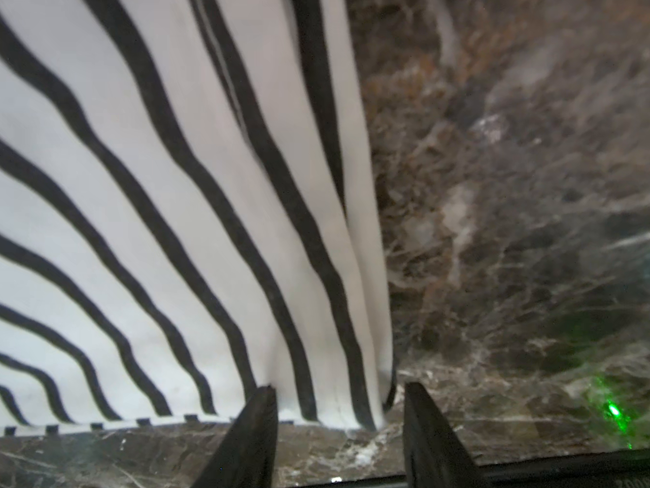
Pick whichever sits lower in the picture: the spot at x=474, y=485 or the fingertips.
the spot at x=474, y=485

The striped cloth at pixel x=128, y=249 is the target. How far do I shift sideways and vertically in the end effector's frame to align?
5.3 centimetres left, 4.4 centimetres up

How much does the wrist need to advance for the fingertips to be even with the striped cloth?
0.7 centimetres

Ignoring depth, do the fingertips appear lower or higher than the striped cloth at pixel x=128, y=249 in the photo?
lower

